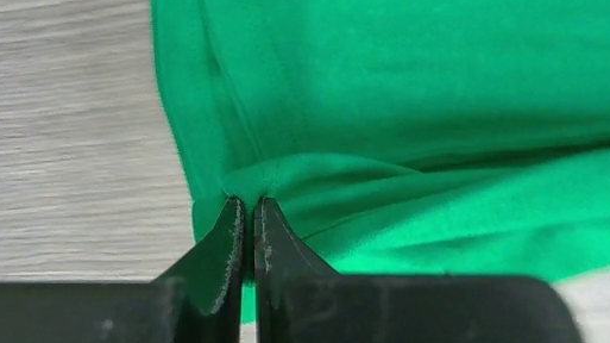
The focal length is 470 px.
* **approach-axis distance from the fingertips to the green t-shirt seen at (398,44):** 0.061 m
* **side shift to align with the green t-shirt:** 0.055 m right
